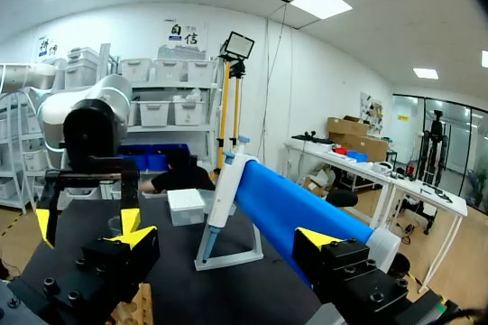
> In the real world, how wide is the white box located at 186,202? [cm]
10.2
